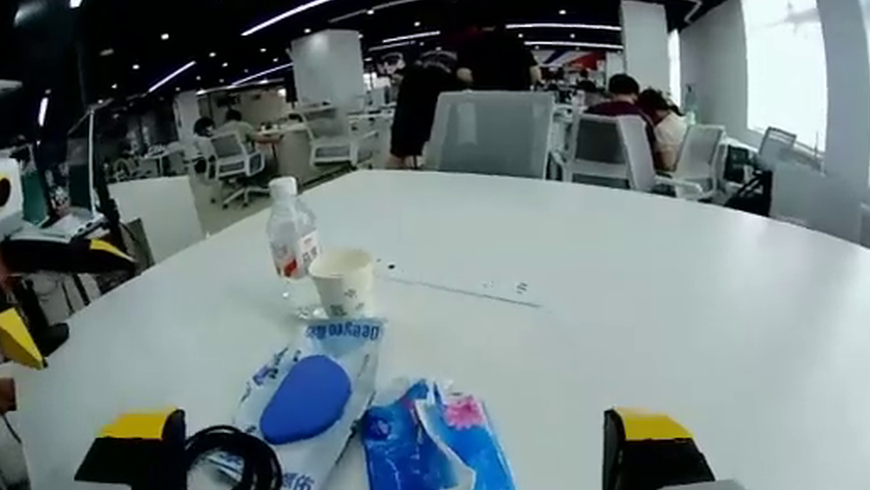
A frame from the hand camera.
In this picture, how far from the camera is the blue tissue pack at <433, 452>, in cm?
approximately 21.2 cm
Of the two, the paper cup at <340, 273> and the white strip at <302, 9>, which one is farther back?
the white strip
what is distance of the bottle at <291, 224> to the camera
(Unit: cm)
approximately 40.4 cm
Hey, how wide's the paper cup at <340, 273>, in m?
approximately 0.062 m
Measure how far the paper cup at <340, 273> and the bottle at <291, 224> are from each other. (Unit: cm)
approximately 8.2 cm
